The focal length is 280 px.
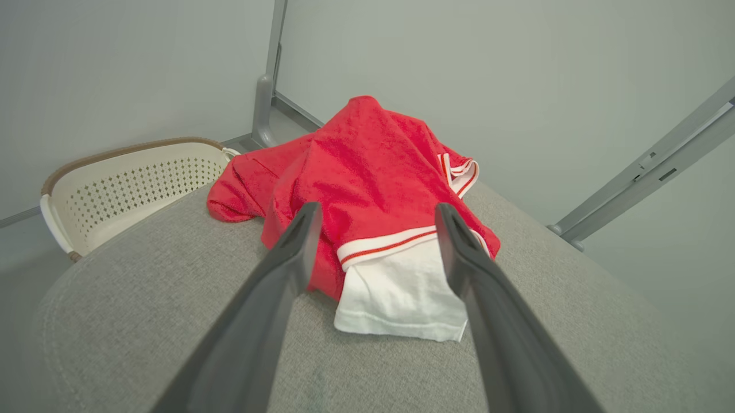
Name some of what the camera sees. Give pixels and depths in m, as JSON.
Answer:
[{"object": "basket", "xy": [127, 183], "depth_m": 0.508}, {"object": "garment", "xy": [367, 183], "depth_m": 0.243}]

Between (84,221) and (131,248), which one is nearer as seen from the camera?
(131,248)

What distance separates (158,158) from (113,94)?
0.14 metres

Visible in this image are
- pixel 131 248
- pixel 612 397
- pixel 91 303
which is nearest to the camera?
pixel 91 303

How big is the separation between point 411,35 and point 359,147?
1.872 feet

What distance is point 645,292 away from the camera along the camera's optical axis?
27.08 inches

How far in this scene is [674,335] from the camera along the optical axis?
1.236ft

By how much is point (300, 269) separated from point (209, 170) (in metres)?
0.65

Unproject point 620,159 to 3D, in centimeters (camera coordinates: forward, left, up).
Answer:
(59.1, -55.0, 8.4)

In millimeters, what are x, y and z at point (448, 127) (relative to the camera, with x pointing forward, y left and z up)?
(740, -214, 187)

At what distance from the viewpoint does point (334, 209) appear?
21.8 centimetres

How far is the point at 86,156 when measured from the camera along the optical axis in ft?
1.47

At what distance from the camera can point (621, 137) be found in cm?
57.3

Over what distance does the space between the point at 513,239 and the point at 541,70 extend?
1.417ft

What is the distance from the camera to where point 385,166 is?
25.1 cm

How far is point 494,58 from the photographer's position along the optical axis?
2.034ft

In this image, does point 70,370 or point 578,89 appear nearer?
point 70,370

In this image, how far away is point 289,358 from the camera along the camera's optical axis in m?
0.20
